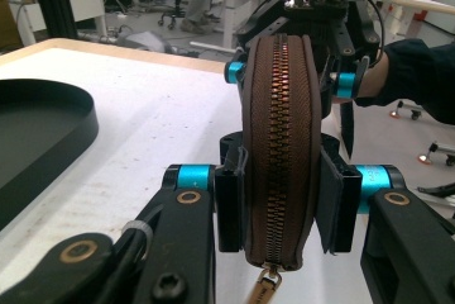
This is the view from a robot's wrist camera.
Input: To get the brown leather pouch over to the tray at x=41, y=124, would it have to go right or left in the image?
Output: left
Input: If someone dragged the brown leather pouch to the tray at x=41, y=124, would that drag bring the object closer to the camera or farther from it?
Output: farther
Input: Does the brown leather pouch measure less than 0.4 inches in width?
Output: no
